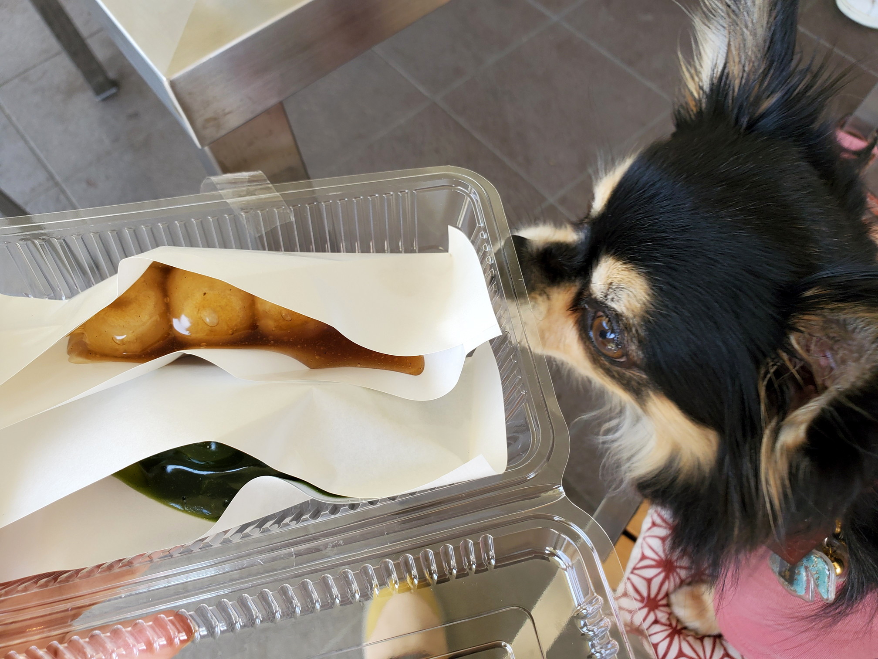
Query: Measure the width of the dog collar charm from the image. I need it in inches. Answer in JSON.
Result: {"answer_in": 0.8}
Query: Camera-to-dog collar charm range in inches? Answer in JSON.
Result: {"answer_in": 13.0}
Query: How much distance lies between the stainless steel table leg seen at (261, 148) and the dog collar charm seen at (813, 572), point to point in inches? Answer in JSON.
Result: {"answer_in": 12.2}
Query: For this image, determine the depth of the stainless steel table leg seen at (261, 148). I need it in inches. Answer in JSON.
Result: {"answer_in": 14.1}
